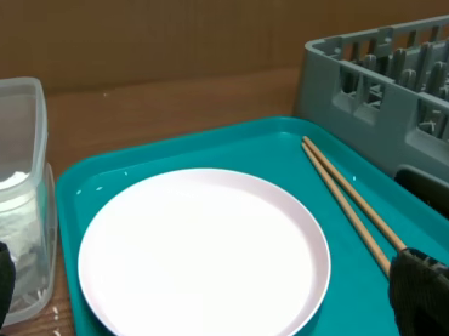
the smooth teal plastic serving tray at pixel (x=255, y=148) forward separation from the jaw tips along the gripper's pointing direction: 32.3 centimetres
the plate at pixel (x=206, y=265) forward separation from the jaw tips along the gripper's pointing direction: 15.3 centimetres
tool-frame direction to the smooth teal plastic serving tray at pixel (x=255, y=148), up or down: down
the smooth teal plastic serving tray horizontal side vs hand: right
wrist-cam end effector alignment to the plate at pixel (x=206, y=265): right: 0.2 centimetres and down: 15.7 centimetres
